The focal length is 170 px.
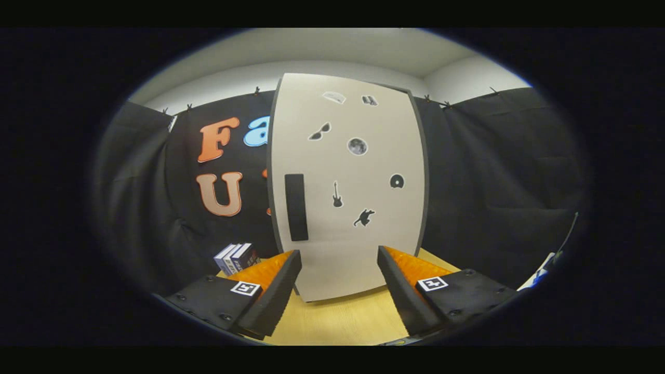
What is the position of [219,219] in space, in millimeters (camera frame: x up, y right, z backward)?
(-152, -605, -722)

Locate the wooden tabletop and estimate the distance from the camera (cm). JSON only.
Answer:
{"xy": [343, 319], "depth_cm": 37.0}

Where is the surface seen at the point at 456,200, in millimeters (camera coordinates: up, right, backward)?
(-56, 900, -1046)

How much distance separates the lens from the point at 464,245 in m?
0.93

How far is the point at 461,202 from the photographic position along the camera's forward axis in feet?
3.31

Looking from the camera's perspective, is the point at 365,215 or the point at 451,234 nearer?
the point at 365,215

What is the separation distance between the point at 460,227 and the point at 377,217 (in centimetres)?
105.7

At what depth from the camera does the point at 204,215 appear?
69.8 cm

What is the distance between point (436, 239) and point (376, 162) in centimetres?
112.7

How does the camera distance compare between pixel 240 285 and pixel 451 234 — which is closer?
pixel 240 285

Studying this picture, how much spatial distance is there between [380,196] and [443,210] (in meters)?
1.02

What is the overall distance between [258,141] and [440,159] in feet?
3.98

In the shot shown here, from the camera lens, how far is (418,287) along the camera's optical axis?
7.5 centimetres

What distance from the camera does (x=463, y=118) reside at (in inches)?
36.24

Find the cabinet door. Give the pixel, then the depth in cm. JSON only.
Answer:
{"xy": [358, 171], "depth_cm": 34.0}

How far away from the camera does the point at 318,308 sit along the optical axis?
0.42 meters

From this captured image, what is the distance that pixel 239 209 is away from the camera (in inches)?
29.51

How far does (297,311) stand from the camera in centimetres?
39.4

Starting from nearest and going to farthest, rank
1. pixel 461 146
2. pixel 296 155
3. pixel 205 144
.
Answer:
pixel 296 155
pixel 205 144
pixel 461 146
